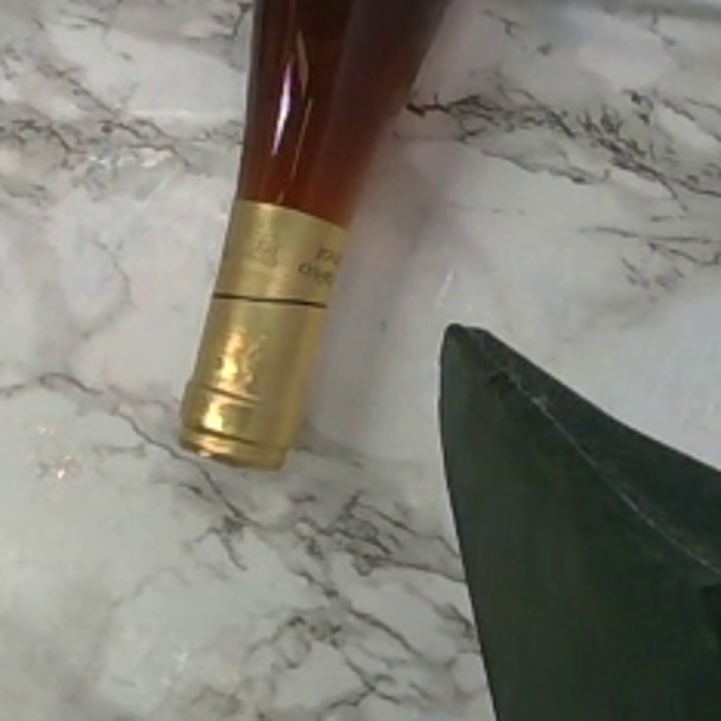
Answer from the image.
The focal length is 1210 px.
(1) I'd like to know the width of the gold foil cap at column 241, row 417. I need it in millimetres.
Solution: 27mm
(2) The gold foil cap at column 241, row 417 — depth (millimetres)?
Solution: 288mm
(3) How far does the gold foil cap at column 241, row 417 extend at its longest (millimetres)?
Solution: 61mm
